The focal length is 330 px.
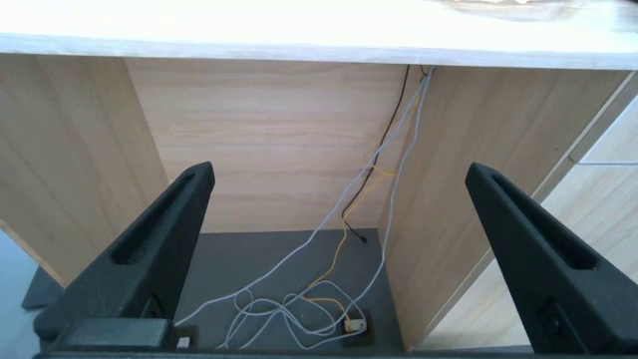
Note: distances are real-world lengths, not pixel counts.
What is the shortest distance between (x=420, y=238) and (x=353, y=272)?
0.368m

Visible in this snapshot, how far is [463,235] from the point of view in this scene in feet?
2.402

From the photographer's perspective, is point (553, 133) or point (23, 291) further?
point (23, 291)

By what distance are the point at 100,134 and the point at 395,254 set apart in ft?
2.963

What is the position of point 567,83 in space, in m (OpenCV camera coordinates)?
(0.338, -0.143, 0.466)

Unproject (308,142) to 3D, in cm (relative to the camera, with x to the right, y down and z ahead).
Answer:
(-3.6, -13.6, 101.9)

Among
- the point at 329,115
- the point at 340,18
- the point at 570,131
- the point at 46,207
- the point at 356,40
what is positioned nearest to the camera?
the point at 356,40

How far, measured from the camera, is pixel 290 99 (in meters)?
0.910

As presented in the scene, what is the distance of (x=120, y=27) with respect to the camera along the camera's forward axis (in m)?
0.291

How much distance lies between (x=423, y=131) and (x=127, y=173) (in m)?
0.753

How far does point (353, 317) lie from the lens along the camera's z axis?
113.3cm

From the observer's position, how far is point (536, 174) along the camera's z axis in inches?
20.48

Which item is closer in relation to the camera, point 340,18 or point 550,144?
point 340,18

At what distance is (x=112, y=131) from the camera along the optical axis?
745 mm

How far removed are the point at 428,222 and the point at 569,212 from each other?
393mm

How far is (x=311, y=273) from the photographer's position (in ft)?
3.995

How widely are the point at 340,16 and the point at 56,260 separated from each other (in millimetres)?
583

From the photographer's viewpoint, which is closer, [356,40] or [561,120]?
[356,40]

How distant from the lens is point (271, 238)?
1298 millimetres

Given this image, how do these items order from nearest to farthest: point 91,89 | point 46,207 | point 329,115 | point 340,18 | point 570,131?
point 340,18, point 570,131, point 46,207, point 91,89, point 329,115

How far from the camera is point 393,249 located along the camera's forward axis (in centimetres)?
116.5

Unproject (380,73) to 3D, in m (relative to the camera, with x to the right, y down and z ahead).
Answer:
(0.154, -0.295, 0.873)

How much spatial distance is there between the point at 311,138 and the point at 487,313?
0.652 m
